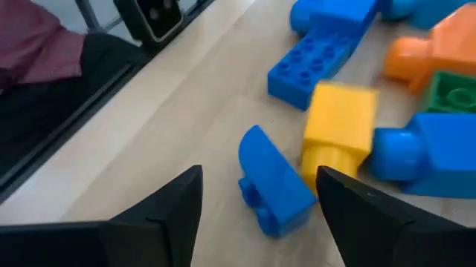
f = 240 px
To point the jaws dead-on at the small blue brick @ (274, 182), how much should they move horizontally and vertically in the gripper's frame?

right: 0.005 meters, then down: 0.001 meters

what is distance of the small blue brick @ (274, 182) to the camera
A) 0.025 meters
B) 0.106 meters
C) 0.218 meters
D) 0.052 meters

B)

